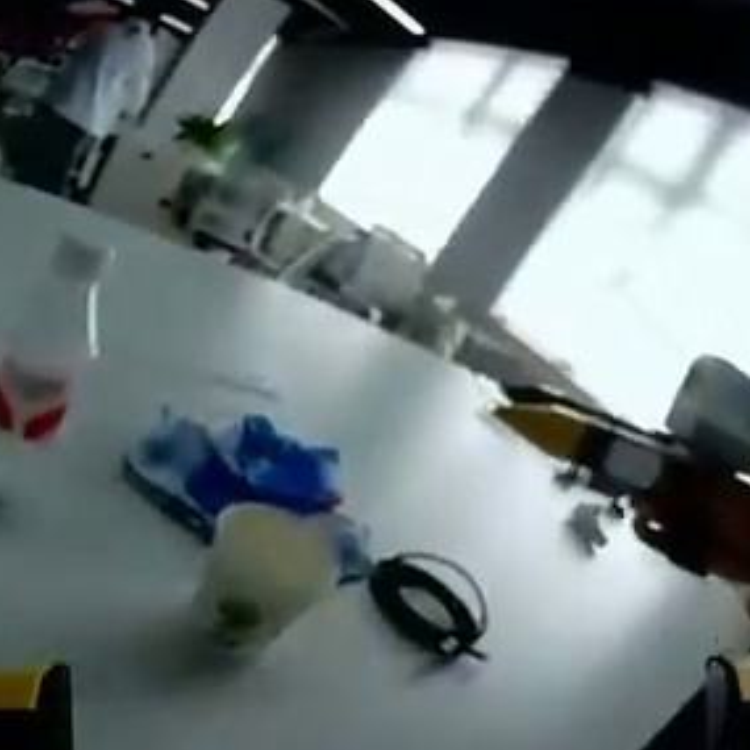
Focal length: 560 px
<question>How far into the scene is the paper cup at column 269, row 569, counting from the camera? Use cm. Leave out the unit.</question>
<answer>29.0</answer>
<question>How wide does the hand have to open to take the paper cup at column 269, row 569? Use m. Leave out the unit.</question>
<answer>0.067</answer>
